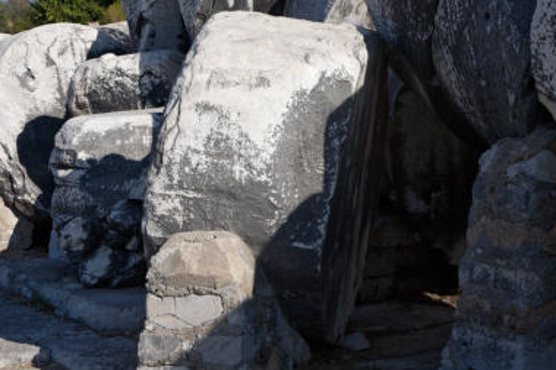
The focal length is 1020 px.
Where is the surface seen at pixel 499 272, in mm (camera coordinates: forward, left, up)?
(3736, -802, -316)

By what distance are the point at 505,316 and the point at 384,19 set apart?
1.60 meters

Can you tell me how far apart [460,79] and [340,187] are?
2.23 ft

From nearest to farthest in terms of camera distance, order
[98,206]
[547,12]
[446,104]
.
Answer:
[547,12] → [446,104] → [98,206]

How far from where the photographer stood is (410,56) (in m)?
4.57

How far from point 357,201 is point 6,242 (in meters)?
3.61

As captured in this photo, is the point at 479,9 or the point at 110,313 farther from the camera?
the point at 110,313

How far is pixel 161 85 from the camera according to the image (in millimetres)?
6676

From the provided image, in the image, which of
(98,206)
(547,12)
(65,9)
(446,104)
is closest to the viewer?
(547,12)

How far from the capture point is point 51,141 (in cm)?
705

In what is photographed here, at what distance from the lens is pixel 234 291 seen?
12.2 ft

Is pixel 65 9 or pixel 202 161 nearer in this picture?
pixel 202 161

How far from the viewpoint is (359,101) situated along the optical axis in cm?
416

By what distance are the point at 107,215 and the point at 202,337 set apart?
6.35ft

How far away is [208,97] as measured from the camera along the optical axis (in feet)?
13.0

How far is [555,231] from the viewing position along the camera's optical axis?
3.66m

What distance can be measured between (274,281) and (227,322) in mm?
335

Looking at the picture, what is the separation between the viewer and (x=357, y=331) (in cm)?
487

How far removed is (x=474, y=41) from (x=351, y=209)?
0.89 meters

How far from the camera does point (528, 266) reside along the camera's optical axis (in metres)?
3.66

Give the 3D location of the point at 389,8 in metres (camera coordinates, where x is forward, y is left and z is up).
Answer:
(4.61, -0.51, 0.81)

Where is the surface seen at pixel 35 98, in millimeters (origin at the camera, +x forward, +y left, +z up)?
(7093, 1695, 604)
